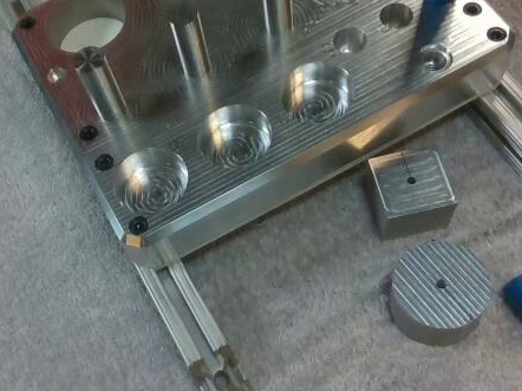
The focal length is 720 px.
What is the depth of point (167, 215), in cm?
37.7
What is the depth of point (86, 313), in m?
0.419
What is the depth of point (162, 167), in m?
0.391
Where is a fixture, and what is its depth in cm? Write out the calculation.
Location: (255, 103)
Endpoints: (101, 205), (487, 3)
Span in pixels = √((487 − 101)² + (205 − 3)²) = 436 px
True span ≈ 24.4 cm
Depth = focal length × true span / span in pixels = 720 × 24.4 / 436 = 40.3 cm
